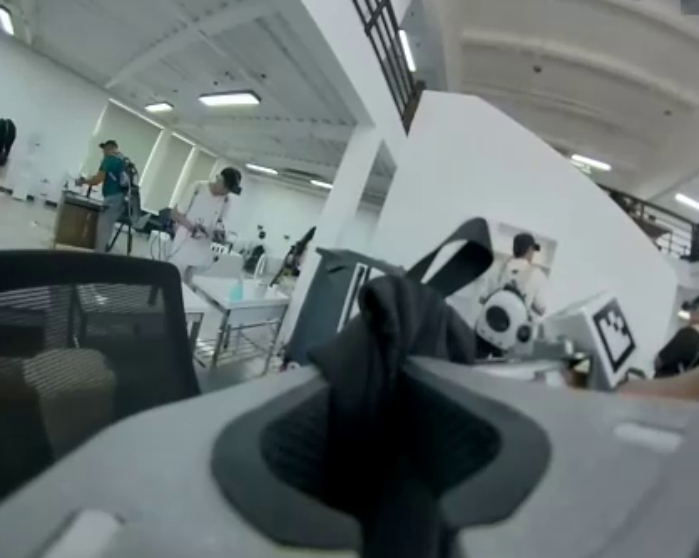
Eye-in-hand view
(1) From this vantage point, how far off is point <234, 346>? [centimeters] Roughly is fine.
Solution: Maybe 217 centimeters.
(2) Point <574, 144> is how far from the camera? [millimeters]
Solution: The depth is 4872 millimeters.
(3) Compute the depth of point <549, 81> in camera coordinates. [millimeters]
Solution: 3606 millimeters from the camera.
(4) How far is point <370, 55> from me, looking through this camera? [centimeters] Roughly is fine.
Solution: The camera is 174 centimeters from point <370, 55>.
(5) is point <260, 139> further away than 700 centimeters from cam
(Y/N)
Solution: N
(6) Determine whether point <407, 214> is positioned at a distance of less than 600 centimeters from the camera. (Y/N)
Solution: Y
